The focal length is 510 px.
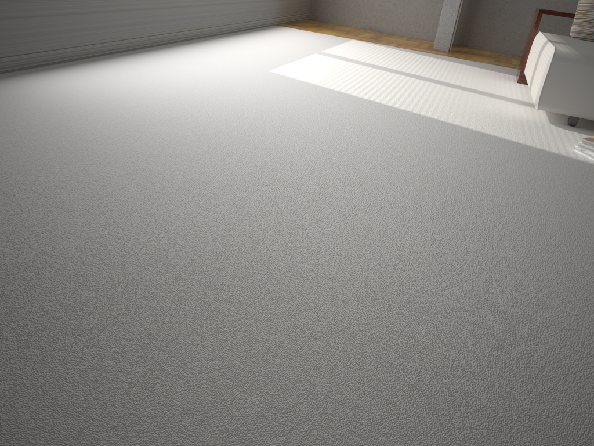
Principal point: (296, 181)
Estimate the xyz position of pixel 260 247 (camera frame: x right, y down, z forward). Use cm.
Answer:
(-12, 21, 165)

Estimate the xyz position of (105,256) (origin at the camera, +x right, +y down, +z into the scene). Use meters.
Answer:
(-0.56, 0.22, 1.49)

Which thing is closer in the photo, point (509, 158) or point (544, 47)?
point (509, 158)

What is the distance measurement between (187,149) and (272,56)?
2.61 m

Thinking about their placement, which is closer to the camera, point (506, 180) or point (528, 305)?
point (528, 305)

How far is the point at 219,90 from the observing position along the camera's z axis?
11.0 ft

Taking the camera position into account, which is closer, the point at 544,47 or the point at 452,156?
the point at 452,156

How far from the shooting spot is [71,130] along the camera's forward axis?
2363 mm

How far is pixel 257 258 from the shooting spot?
1586 millimetres

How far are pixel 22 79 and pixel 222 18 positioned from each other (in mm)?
2789

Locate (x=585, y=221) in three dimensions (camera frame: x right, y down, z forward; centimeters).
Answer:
(122, 17, 218)

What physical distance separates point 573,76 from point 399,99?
119 centimetres

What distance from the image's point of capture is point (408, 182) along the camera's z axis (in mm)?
2321

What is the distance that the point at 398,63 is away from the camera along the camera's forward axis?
5325mm

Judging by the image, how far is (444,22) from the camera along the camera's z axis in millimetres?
6537

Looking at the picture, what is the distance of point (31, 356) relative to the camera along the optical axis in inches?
43.8

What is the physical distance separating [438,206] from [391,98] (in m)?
1.84

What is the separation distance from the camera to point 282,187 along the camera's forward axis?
2091 millimetres

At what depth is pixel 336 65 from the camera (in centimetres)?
475

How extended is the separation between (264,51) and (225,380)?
4.13m

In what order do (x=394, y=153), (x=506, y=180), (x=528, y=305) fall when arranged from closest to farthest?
(x=528, y=305), (x=506, y=180), (x=394, y=153)

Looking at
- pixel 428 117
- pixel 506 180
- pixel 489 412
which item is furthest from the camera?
pixel 428 117

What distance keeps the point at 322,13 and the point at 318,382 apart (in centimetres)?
749
